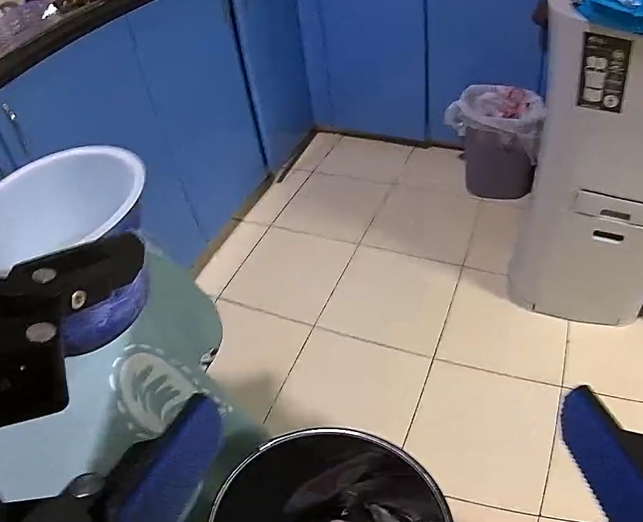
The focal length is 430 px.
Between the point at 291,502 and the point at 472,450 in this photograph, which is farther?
the point at 472,450

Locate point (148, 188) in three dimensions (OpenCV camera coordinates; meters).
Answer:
(-0.424, -0.175, 0.983)

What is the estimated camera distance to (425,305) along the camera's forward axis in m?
1.024

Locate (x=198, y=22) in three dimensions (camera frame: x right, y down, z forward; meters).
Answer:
(-0.340, -0.606, 0.963)

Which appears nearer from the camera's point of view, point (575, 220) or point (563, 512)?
point (563, 512)

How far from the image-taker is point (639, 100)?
51.4 cm

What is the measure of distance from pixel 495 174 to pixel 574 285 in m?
0.483

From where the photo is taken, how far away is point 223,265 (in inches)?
48.79

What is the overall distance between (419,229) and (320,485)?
881 mm

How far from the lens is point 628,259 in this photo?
73.5 cm

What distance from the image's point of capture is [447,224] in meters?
1.220

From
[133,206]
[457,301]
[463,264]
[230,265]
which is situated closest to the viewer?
[133,206]

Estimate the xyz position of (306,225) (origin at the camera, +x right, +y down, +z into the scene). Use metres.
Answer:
(-0.047, -0.107, 1.306)

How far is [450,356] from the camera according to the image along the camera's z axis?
91.3 centimetres

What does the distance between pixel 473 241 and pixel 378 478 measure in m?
0.849

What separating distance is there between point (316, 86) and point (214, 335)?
4.137 ft

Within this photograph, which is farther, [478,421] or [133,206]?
[478,421]

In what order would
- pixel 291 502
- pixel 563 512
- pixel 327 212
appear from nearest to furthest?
pixel 291 502
pixel 563 512
pixel 327 212

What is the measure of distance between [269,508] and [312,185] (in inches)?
45.46

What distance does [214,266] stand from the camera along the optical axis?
1240 mm

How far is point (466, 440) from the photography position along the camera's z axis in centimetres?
76.7

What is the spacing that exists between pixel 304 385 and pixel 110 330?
2.657 ft

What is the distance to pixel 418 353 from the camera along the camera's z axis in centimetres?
93.5
